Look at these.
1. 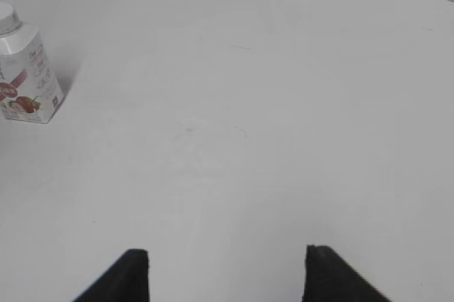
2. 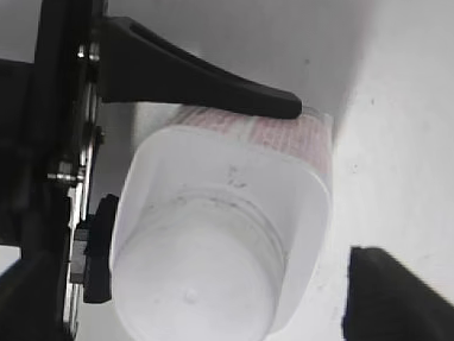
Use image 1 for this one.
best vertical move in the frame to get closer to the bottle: up
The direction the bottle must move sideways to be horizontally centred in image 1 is right.
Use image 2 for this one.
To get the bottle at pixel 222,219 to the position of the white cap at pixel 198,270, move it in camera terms 0.5 cm left, 1.1 cm down and 0.3 cm back.
